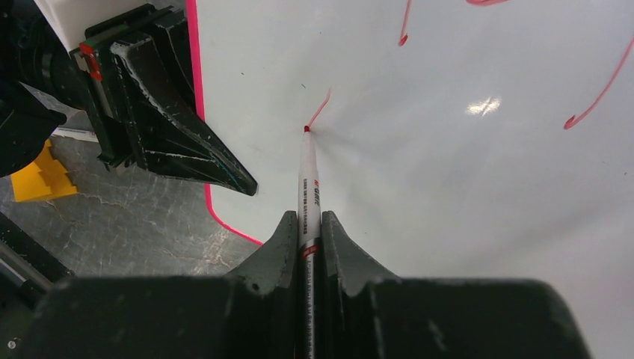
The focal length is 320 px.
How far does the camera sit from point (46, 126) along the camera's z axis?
0.237 m

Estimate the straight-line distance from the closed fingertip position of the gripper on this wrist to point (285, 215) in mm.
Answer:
18

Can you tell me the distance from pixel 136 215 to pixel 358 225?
9.40 inches

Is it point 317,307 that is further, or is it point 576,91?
point 576,91

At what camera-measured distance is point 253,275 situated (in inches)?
3.04

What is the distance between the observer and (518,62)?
0.400ft

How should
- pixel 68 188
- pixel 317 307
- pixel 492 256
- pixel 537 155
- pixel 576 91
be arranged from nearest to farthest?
pixel 317 307 < pixel 576 91 < pixel 537 155 < pixel 492 256 < pixel 68 188

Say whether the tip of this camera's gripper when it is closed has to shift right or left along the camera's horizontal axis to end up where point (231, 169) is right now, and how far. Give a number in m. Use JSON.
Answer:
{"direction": "left", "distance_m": 0.058}

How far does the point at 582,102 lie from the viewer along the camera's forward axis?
12.2 cm

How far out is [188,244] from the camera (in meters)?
0.324

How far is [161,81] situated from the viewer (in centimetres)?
18.8

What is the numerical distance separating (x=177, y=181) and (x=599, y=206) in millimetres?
323

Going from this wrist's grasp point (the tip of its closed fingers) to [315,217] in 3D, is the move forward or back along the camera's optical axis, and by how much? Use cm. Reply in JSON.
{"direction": "back", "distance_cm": 1.8}

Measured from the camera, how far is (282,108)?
0.596ft

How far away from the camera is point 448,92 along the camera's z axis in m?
0.139

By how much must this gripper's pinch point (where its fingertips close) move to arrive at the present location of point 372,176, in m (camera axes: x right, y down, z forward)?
(0.034, -0.020, 0.039)

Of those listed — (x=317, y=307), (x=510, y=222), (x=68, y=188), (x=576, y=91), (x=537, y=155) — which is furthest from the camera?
(x=68, y=188)

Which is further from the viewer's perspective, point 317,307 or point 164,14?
point 164,14

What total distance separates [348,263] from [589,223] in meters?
0.139

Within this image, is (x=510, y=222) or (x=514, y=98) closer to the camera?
(x=514, y=98)

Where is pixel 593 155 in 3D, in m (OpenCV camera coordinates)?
(0.115, -0.011, 0.133)

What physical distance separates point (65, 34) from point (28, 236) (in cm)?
29.4

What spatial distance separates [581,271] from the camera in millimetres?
173

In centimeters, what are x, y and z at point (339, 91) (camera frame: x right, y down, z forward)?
(1.2, -4.4, 16.1)

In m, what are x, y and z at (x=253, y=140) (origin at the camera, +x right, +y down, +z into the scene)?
(-0.040, -0.026, 0.208)

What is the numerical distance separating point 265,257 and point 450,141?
0.357ft

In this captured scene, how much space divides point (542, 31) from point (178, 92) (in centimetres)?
18.7
